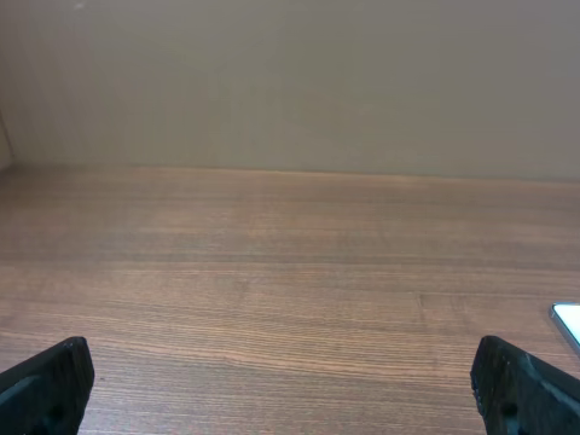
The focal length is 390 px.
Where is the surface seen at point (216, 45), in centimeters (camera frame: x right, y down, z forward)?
(-10.5, -24.7, 55.9)

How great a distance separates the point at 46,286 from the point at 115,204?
0.577ft

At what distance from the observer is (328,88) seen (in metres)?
0.57

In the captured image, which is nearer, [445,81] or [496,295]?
[496,295]

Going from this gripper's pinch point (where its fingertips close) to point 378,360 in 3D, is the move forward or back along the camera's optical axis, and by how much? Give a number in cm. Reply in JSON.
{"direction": "forward", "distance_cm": 21.2}

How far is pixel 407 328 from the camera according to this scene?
1.109ft

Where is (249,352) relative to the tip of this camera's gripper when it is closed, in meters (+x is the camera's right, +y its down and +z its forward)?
(-0.031, 0.075, 0.220)

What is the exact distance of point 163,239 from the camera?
1.517ft

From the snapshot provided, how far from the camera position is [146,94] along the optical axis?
604 millimetres

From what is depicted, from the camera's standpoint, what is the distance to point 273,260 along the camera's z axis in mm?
424

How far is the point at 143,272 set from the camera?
0.41 meters

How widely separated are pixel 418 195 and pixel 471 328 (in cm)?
26.0

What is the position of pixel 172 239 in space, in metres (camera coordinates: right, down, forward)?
(-0.140, 0.026, 0.462)

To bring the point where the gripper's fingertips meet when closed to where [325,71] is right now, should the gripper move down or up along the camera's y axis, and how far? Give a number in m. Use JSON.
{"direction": "up", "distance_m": 0.243}

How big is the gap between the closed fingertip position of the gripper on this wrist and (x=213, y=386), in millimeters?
221

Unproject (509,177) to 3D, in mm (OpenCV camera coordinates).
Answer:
(344, -64, 615)

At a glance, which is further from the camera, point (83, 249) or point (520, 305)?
point (83, 249)

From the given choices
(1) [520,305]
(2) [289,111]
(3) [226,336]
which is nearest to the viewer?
(3) [226,336]

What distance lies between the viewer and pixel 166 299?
0.37 metres

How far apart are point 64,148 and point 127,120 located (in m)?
0.13

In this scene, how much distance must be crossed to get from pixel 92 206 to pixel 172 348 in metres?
0.31

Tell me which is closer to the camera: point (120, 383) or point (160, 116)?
point (120, 383)

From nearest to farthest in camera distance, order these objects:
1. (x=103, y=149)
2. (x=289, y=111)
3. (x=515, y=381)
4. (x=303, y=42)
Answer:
1. (x=515, y=381)
2. (x=303, y=42)
3. (x=289, y=111)
4. (x=103, y=149)

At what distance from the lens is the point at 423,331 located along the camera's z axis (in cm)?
33.4

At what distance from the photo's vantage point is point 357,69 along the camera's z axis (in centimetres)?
55.7

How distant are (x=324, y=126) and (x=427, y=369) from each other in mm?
400

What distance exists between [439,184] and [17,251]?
1.858 feet
